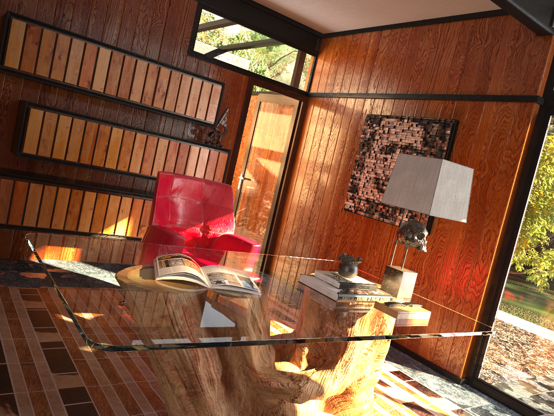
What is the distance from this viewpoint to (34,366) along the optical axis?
223cm

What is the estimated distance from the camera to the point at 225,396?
2.03 meters

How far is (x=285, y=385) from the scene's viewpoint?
81.0 inches

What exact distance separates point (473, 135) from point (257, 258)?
73.8 inches

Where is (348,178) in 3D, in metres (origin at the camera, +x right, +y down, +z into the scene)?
(0.65, -0.27, 4.37)

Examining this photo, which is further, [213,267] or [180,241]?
[180,241]

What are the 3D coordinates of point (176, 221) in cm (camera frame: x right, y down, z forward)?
(-68, 9, 322)

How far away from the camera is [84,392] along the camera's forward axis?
2.10m

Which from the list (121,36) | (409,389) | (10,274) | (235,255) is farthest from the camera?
(121,36)

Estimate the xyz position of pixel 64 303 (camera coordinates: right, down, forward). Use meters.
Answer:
(-0.62, 0.28, 1.40)

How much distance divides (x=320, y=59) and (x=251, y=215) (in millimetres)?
1815

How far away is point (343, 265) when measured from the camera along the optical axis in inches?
91.5

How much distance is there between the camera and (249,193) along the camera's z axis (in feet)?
17.8

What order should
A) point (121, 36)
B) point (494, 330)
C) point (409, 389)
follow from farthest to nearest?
point (121, 36) > point (409, 389) > point (494, 330)

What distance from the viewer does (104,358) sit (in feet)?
8.03

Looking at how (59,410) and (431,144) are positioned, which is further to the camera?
(431,144)

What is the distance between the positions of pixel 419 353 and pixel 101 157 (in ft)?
9.14

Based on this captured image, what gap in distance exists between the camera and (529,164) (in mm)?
3141

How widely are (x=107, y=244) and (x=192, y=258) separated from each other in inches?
15.4

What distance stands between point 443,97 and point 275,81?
68.4 inches

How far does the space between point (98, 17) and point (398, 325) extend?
10.6 feet

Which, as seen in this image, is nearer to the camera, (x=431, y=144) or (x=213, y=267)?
(x=213, y=267)

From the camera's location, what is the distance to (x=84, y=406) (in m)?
2.00
